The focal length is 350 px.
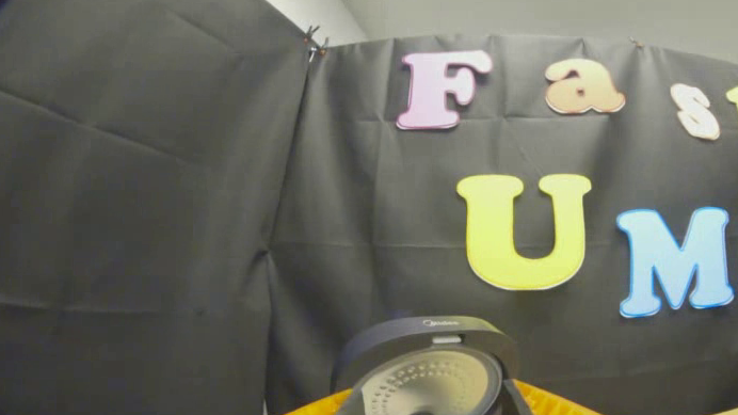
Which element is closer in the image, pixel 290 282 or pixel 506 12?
pixel 290 282

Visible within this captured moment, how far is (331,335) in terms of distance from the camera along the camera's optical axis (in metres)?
0.87

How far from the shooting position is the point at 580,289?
694 mm

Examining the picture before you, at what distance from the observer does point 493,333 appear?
1.129ft

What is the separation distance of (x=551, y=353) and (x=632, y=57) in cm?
115.7

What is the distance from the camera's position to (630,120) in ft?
2.51

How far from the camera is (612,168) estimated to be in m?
0.75

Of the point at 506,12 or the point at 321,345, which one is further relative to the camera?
the point at 506,12

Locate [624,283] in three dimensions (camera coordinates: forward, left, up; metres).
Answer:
(0.652, -0.625, -0.215)

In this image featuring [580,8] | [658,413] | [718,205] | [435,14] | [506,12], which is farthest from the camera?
[435,14]

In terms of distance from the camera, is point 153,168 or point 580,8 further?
point 580,8

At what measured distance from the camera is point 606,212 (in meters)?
0.73

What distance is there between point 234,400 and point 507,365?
77.0 cm

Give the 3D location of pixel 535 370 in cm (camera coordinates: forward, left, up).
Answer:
(67.1, -39.1, -45.9)

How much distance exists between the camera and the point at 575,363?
0.64 m

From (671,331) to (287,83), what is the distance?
1502 mm

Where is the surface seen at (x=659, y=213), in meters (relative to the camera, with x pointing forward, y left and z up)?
(0.660, -0.760, -0.013)

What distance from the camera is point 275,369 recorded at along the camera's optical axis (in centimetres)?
88.8

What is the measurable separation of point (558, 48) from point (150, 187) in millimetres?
1337

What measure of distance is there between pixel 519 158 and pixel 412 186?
31.6 centimetres

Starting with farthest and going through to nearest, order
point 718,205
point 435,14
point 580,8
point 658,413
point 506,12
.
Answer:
1. point 435,14
2. point 506,12
3. point 580,8
4. point 718,205
5. point 658,413

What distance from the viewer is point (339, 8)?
2.43m

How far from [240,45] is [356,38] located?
6.775ft
